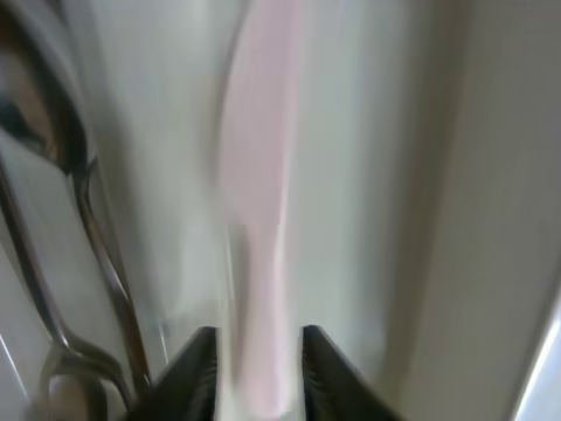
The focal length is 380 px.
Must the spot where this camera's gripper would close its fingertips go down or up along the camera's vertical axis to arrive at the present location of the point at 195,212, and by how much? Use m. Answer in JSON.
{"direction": "up", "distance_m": 0.033}

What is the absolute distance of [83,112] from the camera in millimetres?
118

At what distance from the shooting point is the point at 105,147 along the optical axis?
12.4cm

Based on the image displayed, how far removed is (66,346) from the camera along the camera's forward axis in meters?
0.166

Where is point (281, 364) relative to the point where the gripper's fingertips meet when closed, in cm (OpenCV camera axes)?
(0.5, 3.4, 7.3)

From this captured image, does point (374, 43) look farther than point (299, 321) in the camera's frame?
No

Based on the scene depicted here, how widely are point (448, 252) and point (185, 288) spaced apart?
0.100 metres

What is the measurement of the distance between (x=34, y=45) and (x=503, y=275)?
17.0cm

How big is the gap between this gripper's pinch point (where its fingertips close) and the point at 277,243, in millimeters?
52

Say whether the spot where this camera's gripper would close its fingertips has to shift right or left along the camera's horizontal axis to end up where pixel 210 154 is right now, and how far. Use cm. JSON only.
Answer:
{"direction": "left", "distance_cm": 1.8}

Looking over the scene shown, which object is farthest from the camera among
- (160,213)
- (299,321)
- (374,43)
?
(299,321)

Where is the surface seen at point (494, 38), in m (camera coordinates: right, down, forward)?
(0.057, -0.046, 0.103)

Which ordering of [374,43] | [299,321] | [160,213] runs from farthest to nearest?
[299,321] → [160,213] → [374,43]

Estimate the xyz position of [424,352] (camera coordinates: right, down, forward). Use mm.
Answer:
(61, 60, 162)

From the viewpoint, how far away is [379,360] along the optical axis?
16.7cm

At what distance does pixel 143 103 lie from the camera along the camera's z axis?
11.6 centimetres

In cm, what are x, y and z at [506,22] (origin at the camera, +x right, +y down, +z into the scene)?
(5.8, -4.8, 10.0)

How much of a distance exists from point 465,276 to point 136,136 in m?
0.126

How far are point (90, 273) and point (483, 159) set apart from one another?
0.148 m

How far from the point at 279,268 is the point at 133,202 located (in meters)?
0.059

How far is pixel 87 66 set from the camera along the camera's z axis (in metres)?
0.111

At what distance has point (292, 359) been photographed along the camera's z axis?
0.167 meters

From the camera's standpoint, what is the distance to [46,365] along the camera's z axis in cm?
16.8

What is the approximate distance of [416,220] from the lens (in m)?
0.136

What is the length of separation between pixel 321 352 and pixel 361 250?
71 millimetres

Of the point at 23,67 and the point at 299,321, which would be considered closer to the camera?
the point at 23,67
